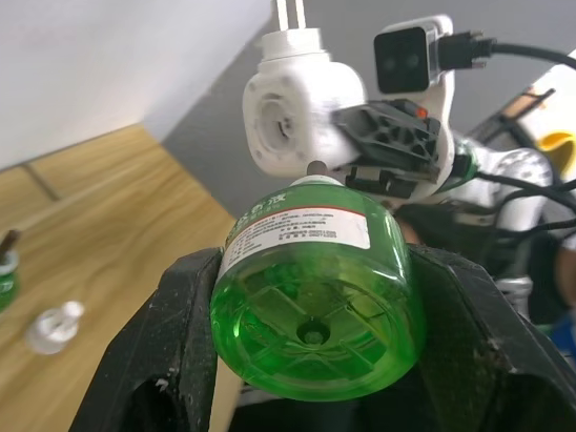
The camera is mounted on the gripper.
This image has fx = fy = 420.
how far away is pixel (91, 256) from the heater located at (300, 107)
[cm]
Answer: about 28.9 cm
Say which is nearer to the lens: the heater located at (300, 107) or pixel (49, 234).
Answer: the heater located at (300, 107)
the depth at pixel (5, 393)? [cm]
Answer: about 26.8 cm
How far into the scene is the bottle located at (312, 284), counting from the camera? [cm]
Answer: about 7.5 cm
